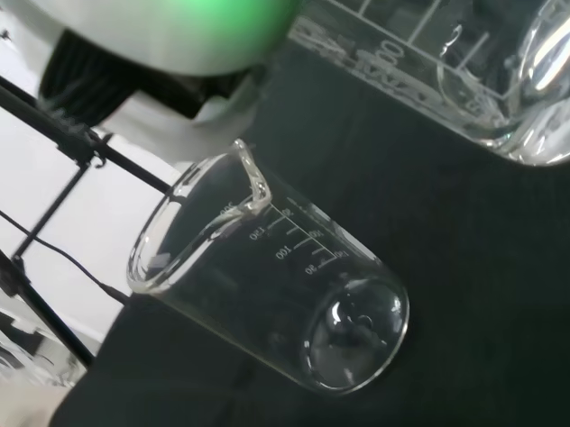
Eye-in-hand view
Ranking the point at (78, 251) and the point at (546, 313) by depth, the farther comes out as the point at (78, 251).
The distance from the camera to the point at (181, 338) exceeds that to the point at (422, 409) by 7 in.
The estimated depth of the point at (464, 414) from the camera is 7 in.
